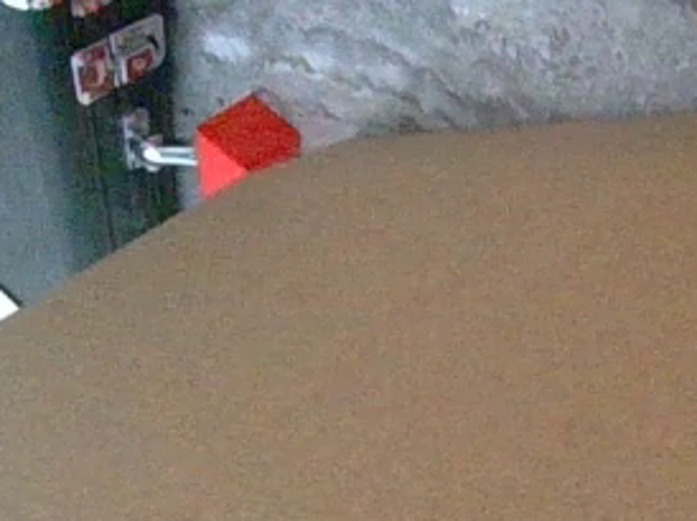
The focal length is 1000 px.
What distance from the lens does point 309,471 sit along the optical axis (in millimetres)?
147

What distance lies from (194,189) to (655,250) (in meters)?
0.37

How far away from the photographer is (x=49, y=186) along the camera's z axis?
0.46m

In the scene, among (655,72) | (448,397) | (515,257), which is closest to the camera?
(448,397)

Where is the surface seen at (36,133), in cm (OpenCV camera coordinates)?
(-12.2, -5.0, 43.1)

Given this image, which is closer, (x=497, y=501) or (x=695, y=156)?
(x=497, y=501)

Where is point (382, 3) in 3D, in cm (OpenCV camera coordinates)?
(1.2, -8.3, 32.9)

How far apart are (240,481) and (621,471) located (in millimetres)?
61

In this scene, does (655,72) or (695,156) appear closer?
(695,156)

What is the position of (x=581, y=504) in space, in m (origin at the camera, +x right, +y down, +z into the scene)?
(0.028, 0.029, 0.115)

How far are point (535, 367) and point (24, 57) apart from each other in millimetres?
298

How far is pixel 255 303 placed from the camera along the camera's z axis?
0.712ft

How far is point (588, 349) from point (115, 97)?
322 mm

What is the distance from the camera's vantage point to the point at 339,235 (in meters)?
0.24

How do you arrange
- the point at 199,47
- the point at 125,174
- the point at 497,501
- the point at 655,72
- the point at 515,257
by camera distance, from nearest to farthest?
the point at 497,501 < the point at 515,257 < the point at 655,72 < the point at 199,47 < the point at 125,174

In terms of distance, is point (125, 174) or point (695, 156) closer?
point (695, 156)

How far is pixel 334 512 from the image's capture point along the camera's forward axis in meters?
0.14

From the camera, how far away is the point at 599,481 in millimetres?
118

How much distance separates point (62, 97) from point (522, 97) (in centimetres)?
19.4

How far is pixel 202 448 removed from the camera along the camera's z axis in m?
0.17

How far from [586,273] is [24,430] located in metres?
0.11

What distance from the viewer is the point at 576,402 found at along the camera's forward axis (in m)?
0.14

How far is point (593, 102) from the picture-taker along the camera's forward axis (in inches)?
11.19
